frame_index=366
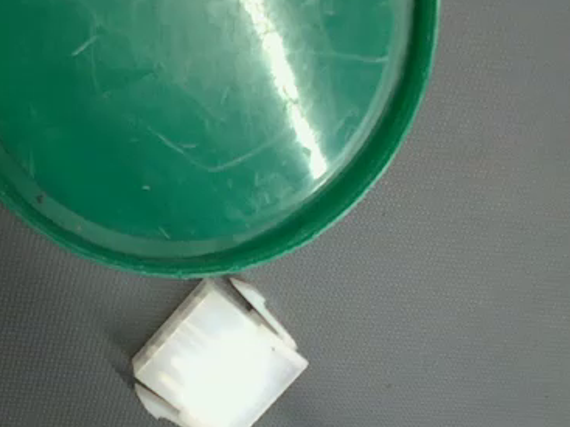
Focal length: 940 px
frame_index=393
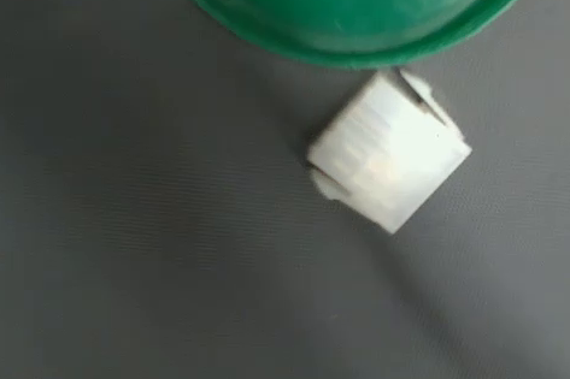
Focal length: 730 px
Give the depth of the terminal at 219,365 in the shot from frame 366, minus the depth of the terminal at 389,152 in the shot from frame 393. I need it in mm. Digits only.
29
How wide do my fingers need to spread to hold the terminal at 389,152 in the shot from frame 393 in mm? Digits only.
29
